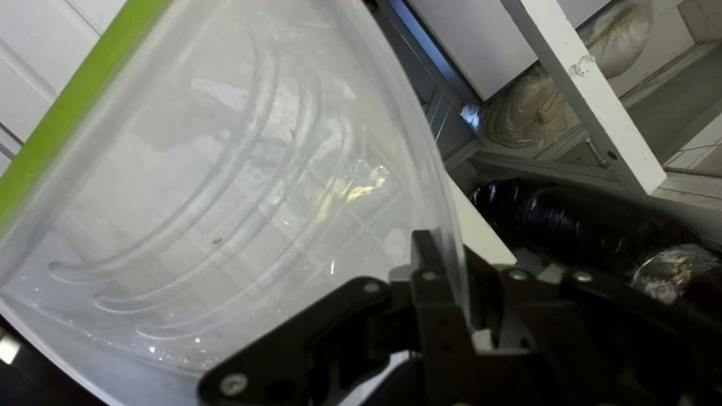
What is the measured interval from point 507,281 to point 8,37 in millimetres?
1357

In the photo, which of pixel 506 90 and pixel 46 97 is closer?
pixel 46 97

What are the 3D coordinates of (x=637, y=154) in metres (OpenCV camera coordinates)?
(0.930, -0.164, 1.390)

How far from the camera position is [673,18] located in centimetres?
244.4

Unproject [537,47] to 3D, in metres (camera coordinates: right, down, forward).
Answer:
(0.561, -0.493, 1.316)

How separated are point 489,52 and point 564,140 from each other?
2.217 feet

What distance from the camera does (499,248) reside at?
56.33 inches

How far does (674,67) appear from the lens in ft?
7.988

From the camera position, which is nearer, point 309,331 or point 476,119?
point 309,331

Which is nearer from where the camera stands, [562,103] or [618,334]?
[618,334]

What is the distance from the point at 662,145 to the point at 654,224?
19.96 inches

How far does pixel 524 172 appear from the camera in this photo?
2.185 meters

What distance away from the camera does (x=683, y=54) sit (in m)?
2.484

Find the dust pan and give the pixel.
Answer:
(236, 186)

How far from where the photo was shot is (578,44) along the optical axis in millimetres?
1279

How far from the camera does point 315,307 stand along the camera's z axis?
110 millimetres

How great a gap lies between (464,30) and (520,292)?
2131 mm

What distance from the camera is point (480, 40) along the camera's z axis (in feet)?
6.649
